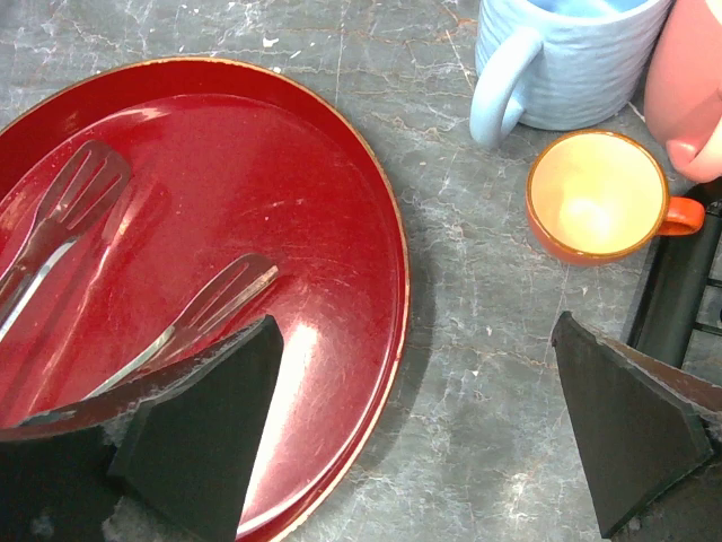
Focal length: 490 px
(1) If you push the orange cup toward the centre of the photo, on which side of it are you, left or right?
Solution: Right
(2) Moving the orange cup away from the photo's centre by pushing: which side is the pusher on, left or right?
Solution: Left
